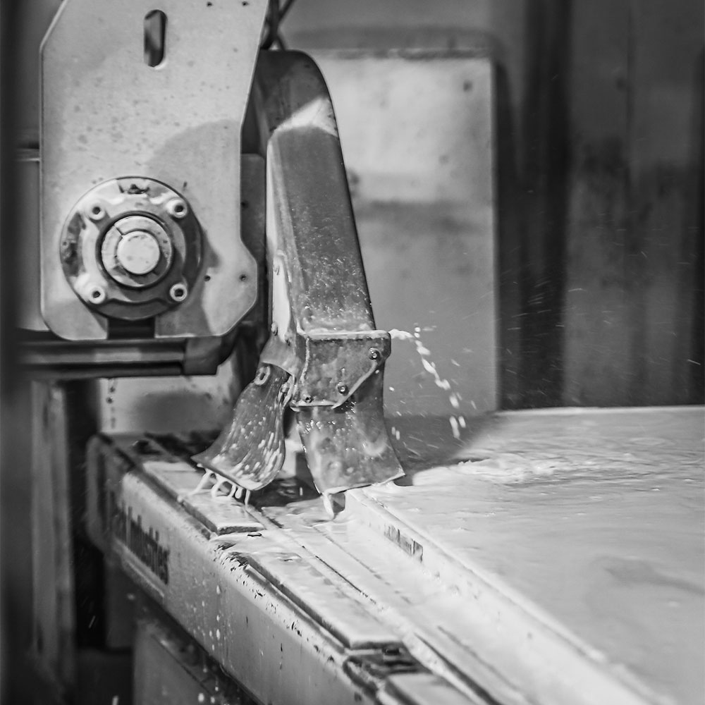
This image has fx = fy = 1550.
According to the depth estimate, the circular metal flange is 1.3m from the camera.
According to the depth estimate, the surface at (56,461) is 1.6m from the camera.
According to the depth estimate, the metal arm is 1.2m from the camera.
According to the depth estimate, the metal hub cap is 1.3m from the camera.
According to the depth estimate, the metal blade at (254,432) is 1.3m from the camera.
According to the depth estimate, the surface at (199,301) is 1.3m from the camera.
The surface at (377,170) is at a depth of 1.8m.
